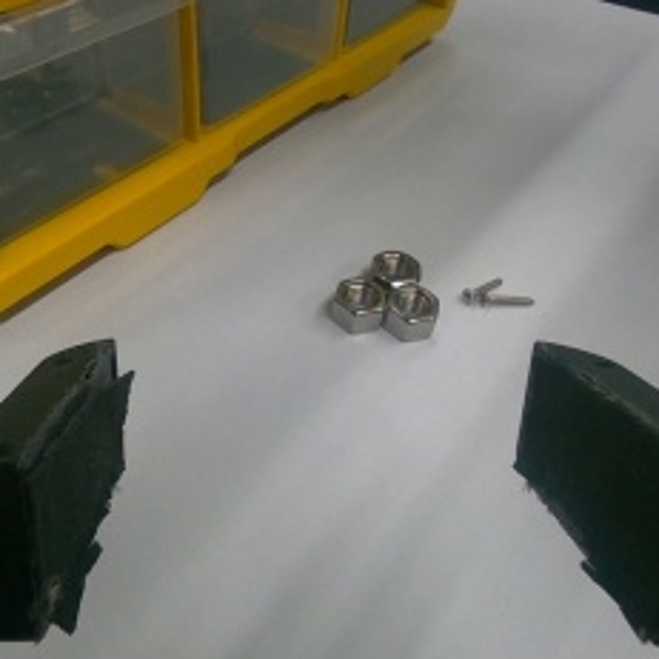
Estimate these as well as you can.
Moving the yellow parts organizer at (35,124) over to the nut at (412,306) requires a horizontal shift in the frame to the right.
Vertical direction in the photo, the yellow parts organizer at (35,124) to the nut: down.
